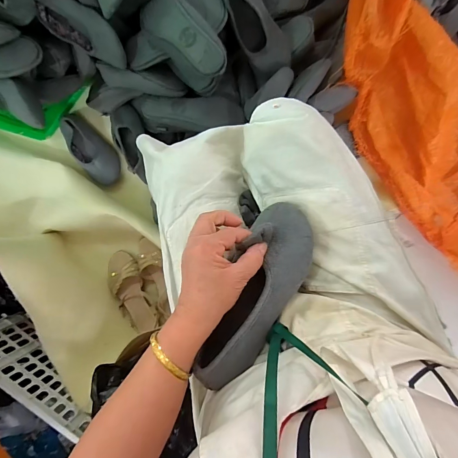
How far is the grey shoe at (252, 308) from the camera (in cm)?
37.2
